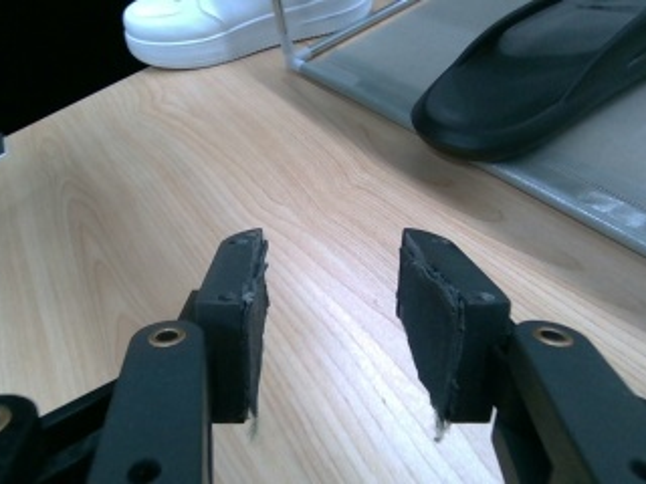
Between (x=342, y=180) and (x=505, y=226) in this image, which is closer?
(x=505, y=226)

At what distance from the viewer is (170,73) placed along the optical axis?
47.5 centimetres

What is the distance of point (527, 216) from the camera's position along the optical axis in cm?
26.9

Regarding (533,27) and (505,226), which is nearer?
(505,226)

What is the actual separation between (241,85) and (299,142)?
123mm

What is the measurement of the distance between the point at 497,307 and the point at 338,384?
0.525ft

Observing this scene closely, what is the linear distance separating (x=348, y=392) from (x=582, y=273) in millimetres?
139

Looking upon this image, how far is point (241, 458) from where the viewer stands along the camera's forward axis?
8.03 inches

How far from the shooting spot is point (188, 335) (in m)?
0.068

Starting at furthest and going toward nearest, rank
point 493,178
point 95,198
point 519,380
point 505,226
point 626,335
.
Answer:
point 95,198
point 493,178
point 505,226
point 626,335
point 519,380

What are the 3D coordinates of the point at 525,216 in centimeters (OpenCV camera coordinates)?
(12.1, -1.5, 26.9)

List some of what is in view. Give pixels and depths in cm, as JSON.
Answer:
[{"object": "black slipper", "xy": [566, 69], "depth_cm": 29.7}]

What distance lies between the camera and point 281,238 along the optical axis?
0.950ft

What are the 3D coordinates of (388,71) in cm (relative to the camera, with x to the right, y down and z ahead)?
(5.8, -15.1, 39.2)

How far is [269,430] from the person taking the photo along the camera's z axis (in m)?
0.211

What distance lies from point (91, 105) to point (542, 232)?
0.450m

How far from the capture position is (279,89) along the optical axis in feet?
1.355

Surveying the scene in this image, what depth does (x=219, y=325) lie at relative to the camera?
7.3cm
